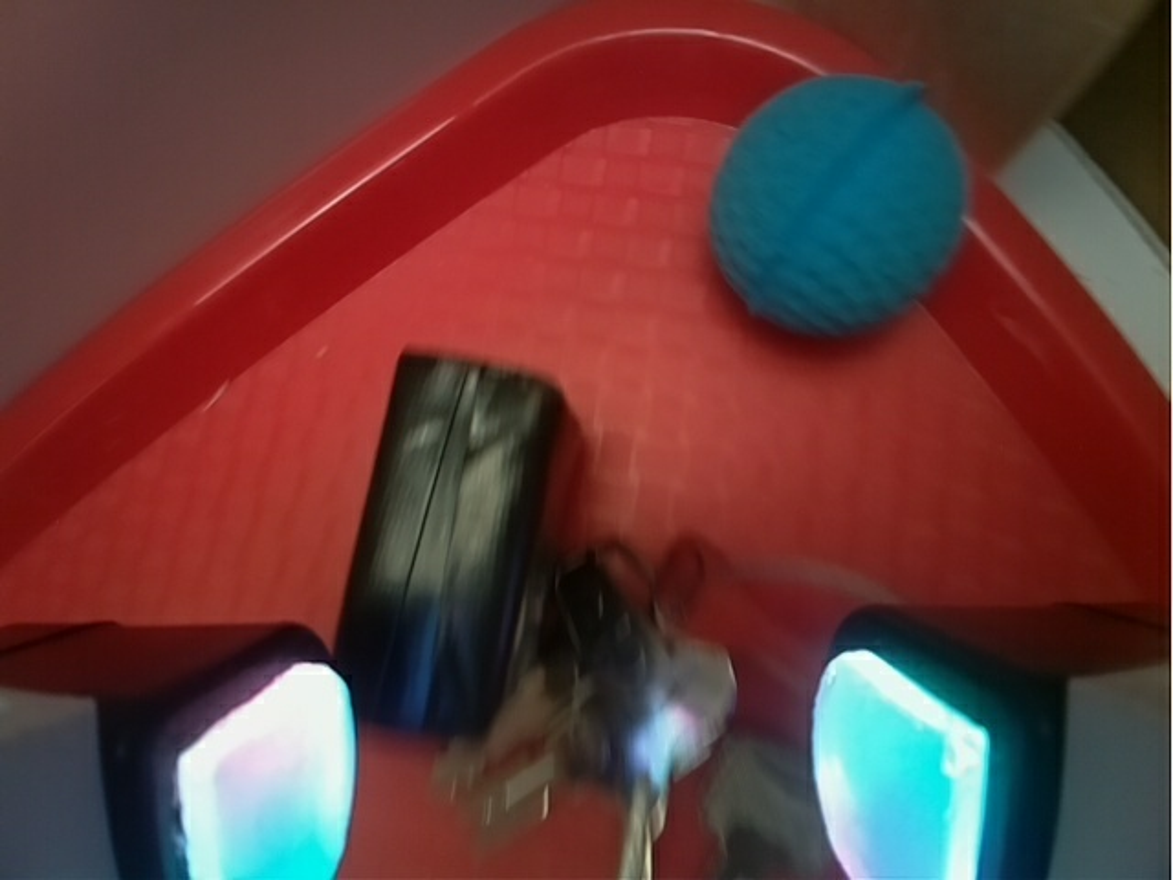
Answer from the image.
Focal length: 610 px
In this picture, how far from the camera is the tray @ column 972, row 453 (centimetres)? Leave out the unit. 11.3
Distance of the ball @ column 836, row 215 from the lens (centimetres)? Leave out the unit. 9.0
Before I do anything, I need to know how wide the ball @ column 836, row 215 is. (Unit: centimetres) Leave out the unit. 3.9
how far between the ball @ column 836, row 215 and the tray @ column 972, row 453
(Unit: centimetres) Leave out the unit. 5.7
